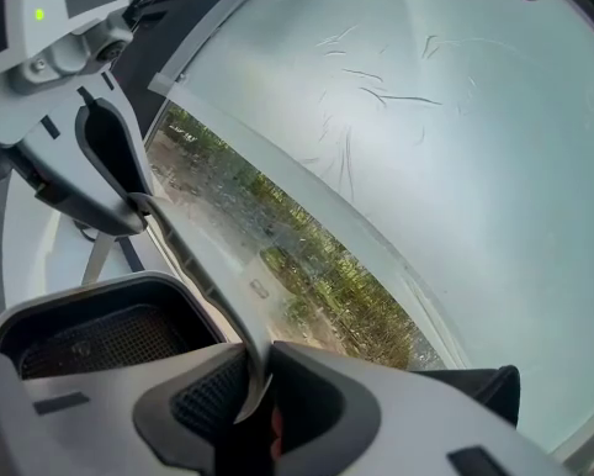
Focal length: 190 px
Length of the straight line joining the surface at [269, 280] and the surface at [348, 210]?
The distance is about 38 centimetres.
Is the surface at [388, 271] more distant from the camera than 10 centimetres?
Yes.
Guess how far the surface at [115, 273] is from the lens.
Somewhere near 31 centimetres.
How far from the camera would you say the surface at [348, 210] is?
About 27 centimetres.
Which is nearer in depth, the surface at [160, 252] or the surface at [256, 278]?
The surface at [160, 252] is closer to the camera.
